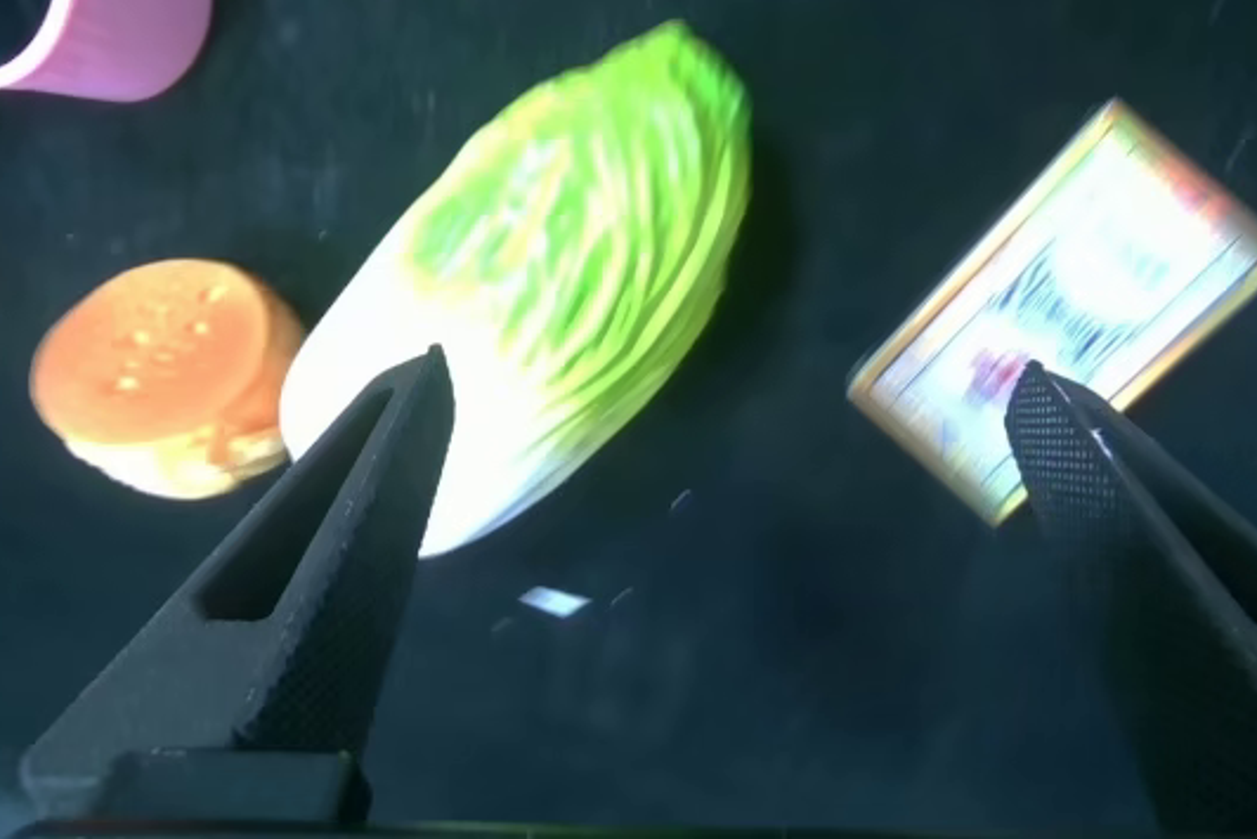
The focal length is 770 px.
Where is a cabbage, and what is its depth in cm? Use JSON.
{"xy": [549, 263], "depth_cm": 19.3}
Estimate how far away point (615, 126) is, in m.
0.189
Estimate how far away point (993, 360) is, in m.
0.218
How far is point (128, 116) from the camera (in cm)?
27.0
